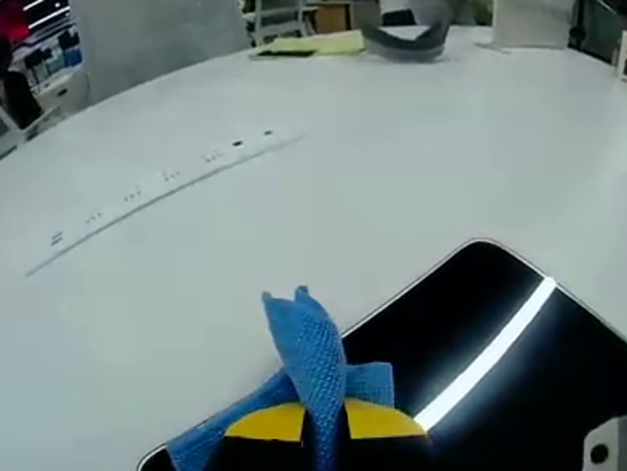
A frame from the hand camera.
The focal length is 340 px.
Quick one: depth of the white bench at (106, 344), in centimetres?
16.1 cm
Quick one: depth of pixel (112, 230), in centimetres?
24.2 cm
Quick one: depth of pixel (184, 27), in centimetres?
74.3 cm
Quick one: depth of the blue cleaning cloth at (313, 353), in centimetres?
11.3 cm
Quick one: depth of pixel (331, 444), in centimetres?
8.6 cm
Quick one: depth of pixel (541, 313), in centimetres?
14.3 cm
